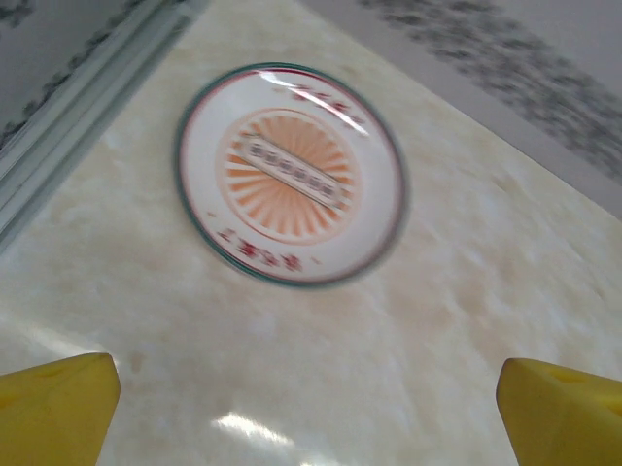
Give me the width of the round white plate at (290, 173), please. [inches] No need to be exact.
Probably around 8in.
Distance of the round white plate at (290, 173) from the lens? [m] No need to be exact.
Looks like 0.34m.
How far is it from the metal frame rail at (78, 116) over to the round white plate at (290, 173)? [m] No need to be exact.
Best guess: 0.18m.
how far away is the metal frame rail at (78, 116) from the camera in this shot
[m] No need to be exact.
0.30m.
